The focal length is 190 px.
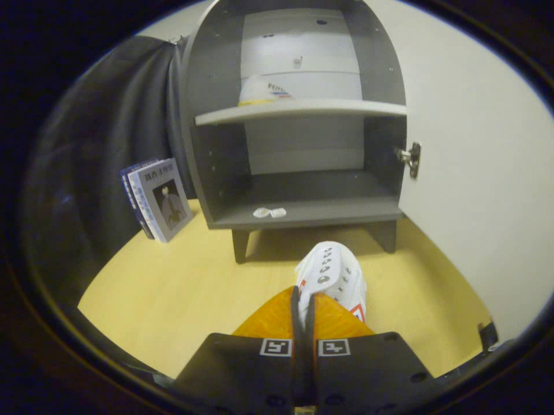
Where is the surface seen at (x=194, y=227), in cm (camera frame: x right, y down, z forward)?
(-25.4, 6.8, 53.9)

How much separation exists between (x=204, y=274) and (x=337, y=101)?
1.384 feet

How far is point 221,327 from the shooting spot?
23.0 cm

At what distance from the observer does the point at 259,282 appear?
32.0cm

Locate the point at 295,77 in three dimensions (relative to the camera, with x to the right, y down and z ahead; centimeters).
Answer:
(3.0, -40.7, 39.6)

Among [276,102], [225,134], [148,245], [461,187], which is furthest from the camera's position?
[148,245]

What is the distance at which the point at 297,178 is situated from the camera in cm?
45.9

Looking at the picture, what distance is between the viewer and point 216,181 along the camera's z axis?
327 mm

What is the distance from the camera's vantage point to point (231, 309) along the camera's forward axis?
0.866 ft

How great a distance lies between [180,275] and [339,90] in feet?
2.136

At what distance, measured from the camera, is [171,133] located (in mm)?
761

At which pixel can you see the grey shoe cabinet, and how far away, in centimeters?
(209, 149), 30.0 centimeters

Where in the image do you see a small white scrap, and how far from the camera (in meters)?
[273, 212], 0.308 meters

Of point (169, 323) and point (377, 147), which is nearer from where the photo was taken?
point (169, 323)

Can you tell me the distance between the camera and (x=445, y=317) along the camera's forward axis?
154 millimetres

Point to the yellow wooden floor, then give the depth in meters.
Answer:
[173, 287], 0.314 meters

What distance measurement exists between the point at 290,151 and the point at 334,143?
12.1 cm

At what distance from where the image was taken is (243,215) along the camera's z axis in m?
0.314

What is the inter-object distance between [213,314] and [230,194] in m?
0.264

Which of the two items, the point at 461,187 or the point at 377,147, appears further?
the point at 377,147
